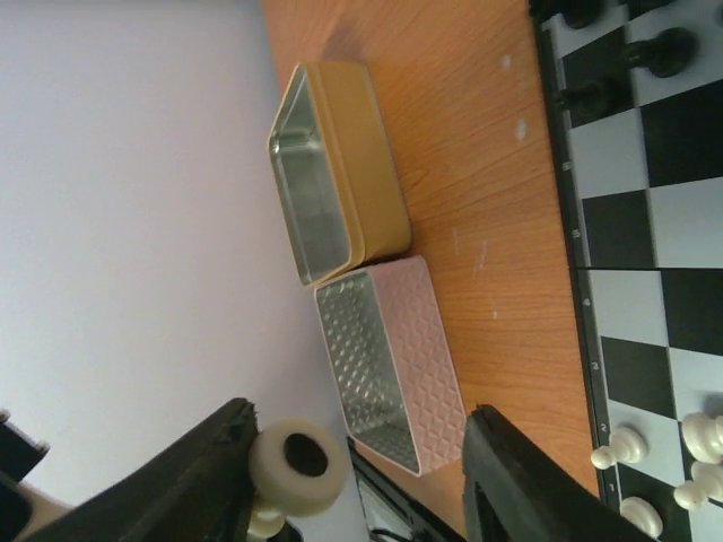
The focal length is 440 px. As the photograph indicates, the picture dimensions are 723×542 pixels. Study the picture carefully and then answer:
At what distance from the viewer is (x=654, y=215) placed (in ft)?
0.56

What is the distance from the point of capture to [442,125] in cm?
30.8

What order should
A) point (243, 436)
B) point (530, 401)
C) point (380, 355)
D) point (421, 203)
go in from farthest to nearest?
point (380, 355) → point (421, 203) → point (530, 401) → point (243, 436)

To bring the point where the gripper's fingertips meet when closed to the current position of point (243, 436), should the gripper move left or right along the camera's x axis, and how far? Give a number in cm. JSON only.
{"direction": "left", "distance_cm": 2.3}

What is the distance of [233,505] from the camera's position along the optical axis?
8.0 centimetres

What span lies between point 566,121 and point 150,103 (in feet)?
1.97

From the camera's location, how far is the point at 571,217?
0.682 ft

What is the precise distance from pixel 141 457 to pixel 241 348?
19.2cm

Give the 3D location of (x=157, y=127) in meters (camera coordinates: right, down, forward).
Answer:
(-0.289, -0.202, 0.624)

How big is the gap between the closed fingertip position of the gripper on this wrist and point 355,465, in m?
0.65

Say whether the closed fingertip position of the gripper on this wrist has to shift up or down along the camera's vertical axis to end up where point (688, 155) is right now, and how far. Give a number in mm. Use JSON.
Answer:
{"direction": "up", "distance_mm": 73}

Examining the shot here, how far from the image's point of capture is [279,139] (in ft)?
1.71

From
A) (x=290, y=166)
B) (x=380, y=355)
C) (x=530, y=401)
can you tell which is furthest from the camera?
(x=290, y=166)

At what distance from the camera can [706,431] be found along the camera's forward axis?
6.20 inches

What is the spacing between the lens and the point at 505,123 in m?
0.25

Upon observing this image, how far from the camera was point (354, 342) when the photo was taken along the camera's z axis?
0.50 metres

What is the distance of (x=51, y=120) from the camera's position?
57.6 centimetres

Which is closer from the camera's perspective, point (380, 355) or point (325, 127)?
point (325, 127)

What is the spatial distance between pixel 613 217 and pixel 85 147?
64.1 cm

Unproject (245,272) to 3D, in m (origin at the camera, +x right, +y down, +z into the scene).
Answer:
(-0.171, 0.006, 0.656)

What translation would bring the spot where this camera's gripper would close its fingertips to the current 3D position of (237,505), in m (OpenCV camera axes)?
(-0.024, 0.011, -0.014)

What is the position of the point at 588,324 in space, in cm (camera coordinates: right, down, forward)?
(11.0, 2.7, 21.2)

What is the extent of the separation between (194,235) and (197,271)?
0.05 metres

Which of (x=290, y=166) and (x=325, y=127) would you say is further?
(x=290, y=166)

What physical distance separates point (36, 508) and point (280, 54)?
0.58 metres

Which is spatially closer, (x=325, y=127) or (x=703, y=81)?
(x=703, y=81)

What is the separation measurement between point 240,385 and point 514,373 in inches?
18.09
